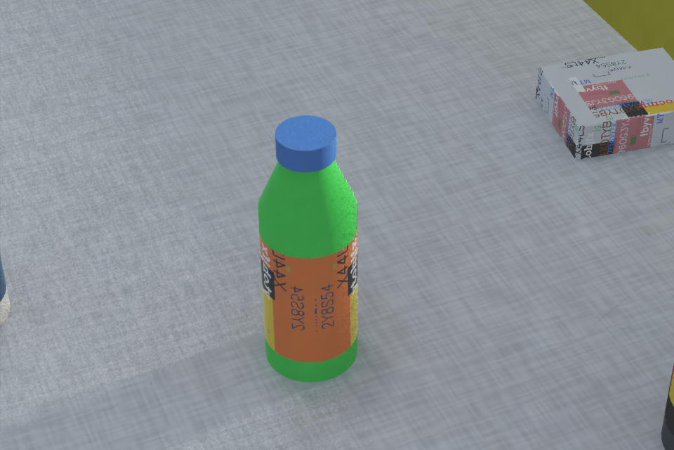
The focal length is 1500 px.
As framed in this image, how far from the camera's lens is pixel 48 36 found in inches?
42.58

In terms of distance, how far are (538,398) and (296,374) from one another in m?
0.13

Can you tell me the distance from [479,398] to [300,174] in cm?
16.2

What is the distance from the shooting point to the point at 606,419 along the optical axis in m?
0.78

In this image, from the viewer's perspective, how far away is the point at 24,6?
111.5 centimetres

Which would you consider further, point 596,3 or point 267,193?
point 596,3

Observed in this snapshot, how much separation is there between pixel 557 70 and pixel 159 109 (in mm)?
267

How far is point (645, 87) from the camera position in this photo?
97.6 centimetres

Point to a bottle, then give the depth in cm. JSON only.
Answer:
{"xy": [309, 255], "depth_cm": 75.1}

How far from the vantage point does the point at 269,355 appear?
2.672 ft

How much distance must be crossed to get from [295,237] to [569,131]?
0.28 meters

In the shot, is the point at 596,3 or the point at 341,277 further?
the point at 596,3

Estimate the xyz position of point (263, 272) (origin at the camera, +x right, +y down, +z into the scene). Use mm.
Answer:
(-38, 25, 779)

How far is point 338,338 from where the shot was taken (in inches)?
31.25

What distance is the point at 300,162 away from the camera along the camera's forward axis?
0.73m

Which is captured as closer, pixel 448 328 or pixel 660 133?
pixel 448 328

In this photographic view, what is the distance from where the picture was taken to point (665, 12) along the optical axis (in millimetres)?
1457

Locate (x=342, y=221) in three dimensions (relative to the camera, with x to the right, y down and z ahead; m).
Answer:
(0.003, -0.002, 0.748)
